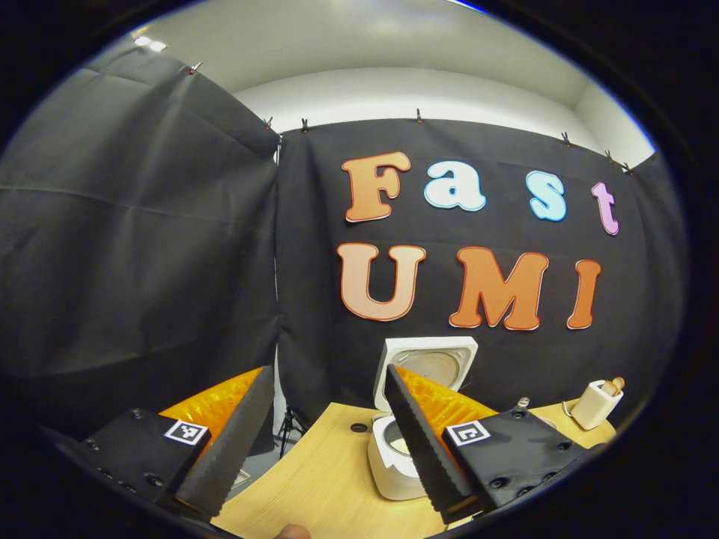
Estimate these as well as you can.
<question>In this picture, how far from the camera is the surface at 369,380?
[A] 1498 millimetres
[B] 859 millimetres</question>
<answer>[B]</answer>
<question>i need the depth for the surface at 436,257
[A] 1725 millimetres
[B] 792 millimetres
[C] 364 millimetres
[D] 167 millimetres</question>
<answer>[B]</answer>
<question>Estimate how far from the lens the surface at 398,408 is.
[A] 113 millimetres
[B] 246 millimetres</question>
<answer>[A]</answer>
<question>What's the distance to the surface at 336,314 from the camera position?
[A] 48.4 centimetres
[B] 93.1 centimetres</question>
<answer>[B]</answer>
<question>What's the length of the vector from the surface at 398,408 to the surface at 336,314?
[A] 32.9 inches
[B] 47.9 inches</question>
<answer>[A]</answer>
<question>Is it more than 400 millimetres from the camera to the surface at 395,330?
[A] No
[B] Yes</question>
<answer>[B]</answer>
